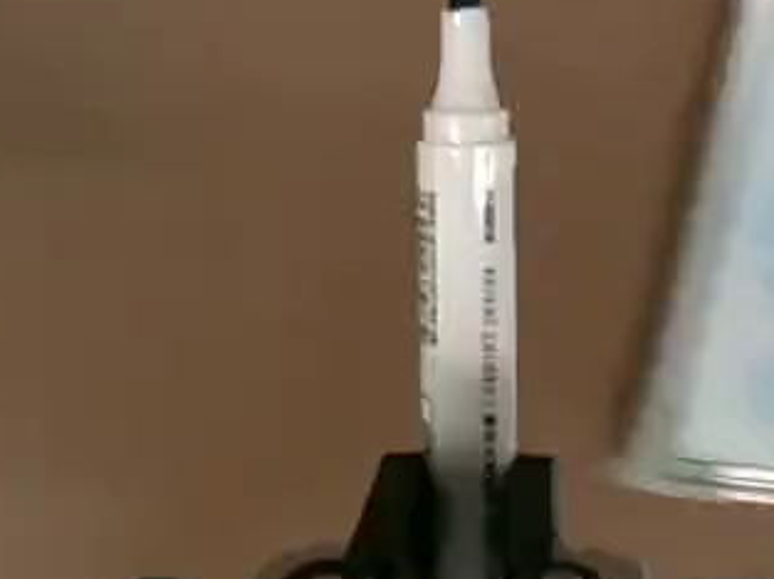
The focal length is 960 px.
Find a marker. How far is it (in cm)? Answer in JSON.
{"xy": [466, 144], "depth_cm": 13.6}
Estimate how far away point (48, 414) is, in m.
0.421
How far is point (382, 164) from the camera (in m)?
0.379
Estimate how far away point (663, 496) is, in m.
0.437
